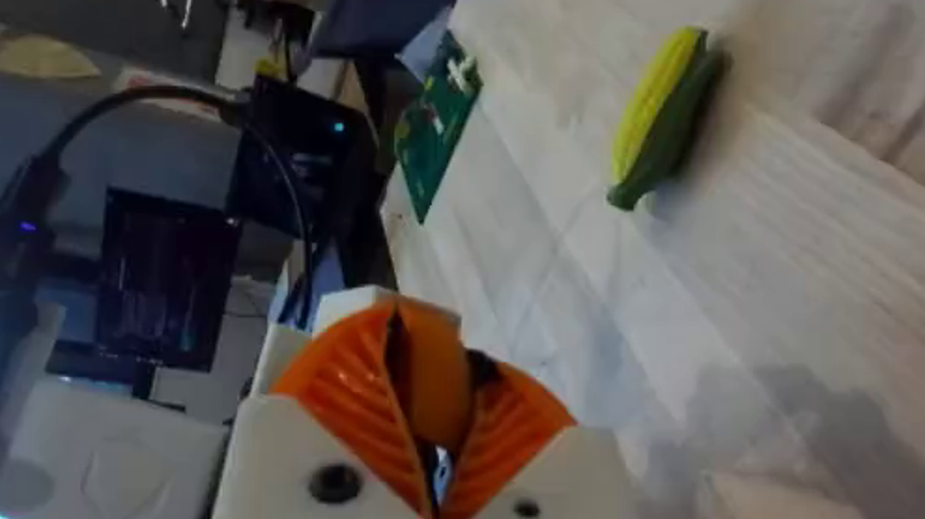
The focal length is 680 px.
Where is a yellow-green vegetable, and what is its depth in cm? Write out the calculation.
Pixel: (662, 103)
Opposite edges: (624, 209), (699, 28)
Size in the image = √((699 - 624)² + (209 - 28)²) = 196 px
Physical size ≈ 9.1 cm
Distance = focal length × physical size / size in the image = 680 × 9.1 / 196 = 31.6 cm
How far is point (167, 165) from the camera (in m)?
2.973
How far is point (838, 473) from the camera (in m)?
0.235
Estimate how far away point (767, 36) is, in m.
0.304
